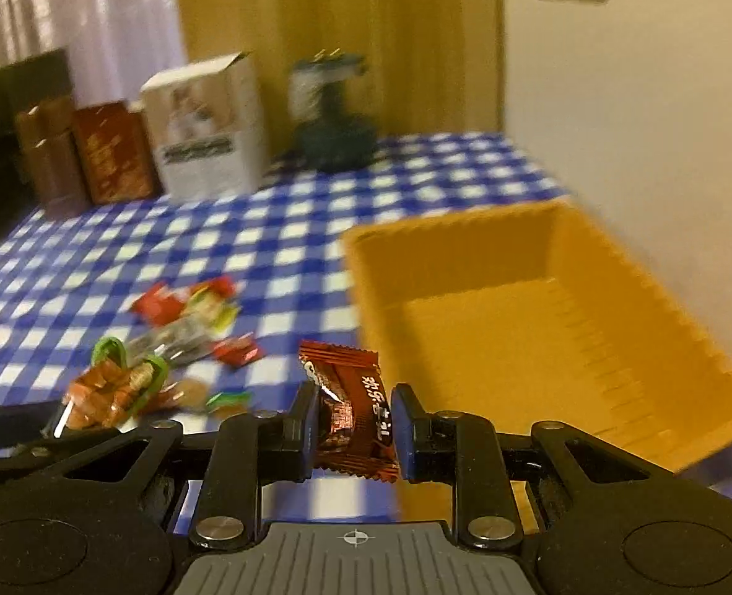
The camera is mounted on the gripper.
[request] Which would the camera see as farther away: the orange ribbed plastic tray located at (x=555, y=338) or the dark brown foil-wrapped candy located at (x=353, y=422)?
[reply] the orange ribbed plastic tray
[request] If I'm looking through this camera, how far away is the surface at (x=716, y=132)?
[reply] 263 millimeters
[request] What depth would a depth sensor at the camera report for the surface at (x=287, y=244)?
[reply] 501 millimeters
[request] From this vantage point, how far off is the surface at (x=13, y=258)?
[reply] 548 millimeters
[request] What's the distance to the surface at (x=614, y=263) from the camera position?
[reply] 320 millimeters
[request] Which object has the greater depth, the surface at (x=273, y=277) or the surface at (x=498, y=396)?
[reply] the surface at (x=273, y=277)
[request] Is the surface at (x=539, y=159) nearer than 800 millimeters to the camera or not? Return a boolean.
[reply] true
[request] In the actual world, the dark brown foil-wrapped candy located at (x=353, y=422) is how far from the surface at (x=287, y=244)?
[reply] 389 millimeters
